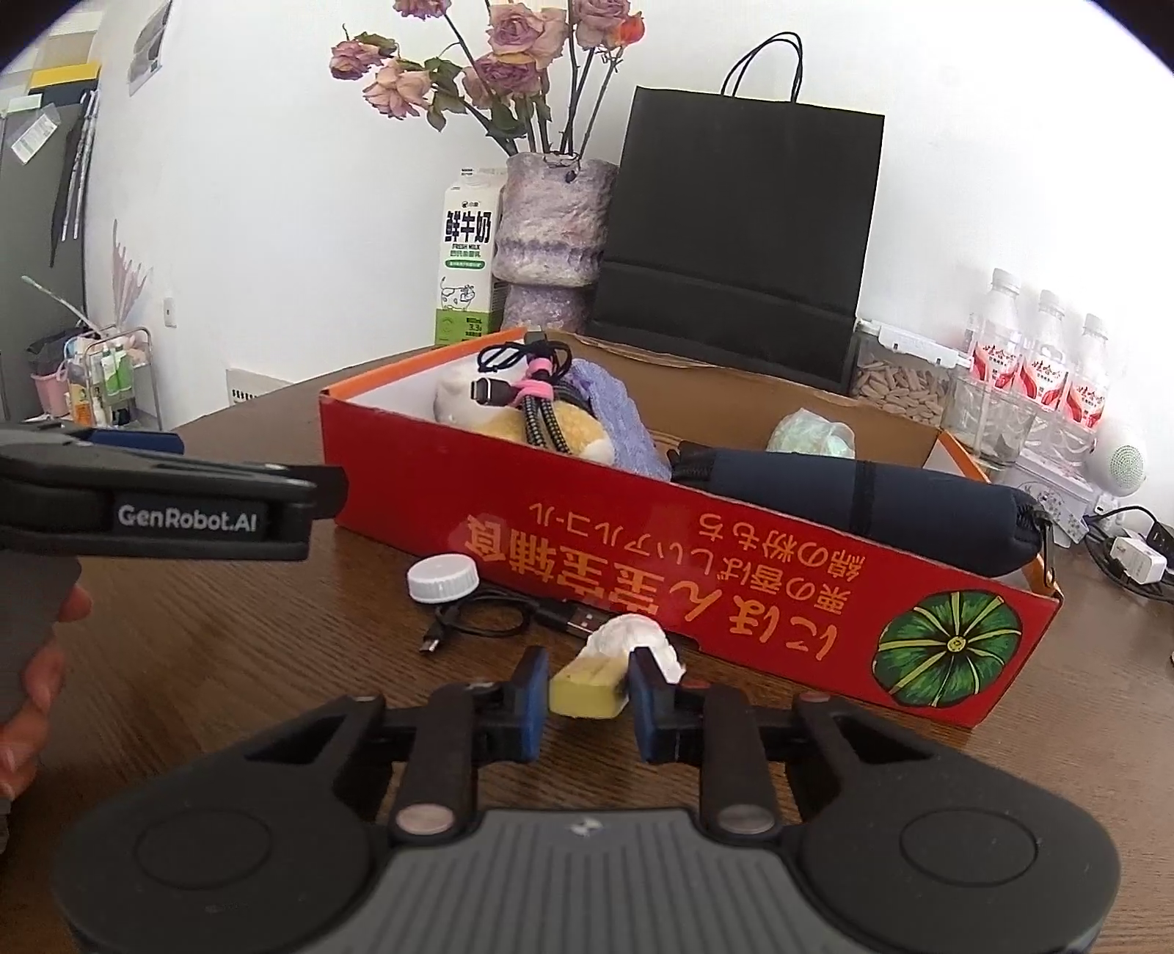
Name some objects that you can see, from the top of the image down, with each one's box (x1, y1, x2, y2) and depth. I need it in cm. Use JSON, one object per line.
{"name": "black paper bag", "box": [588, 88, 883, 393], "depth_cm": 44.0}
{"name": "stone flower vase", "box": [495, 153, 618, 288], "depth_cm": 50.4}
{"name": "milk carton", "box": [435, 169, 506, 345], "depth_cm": 61.1}
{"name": "clear plastic bottle", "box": [946, 269, 1035, 467], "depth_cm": 37.4}
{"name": "clear plastic food container", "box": [850, 321, 971, 427], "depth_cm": 42.7}
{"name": "red cardboard box", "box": [320, 331, 1060, 727], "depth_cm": 18.4}
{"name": "plush toy", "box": [434, 358, 526, 430], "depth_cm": 28.8}
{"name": "plush toy", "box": [469, 401, 615, 466], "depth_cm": 26.2}
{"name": "white bottle cap", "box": [407, 553, 480, 605], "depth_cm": 21.5}

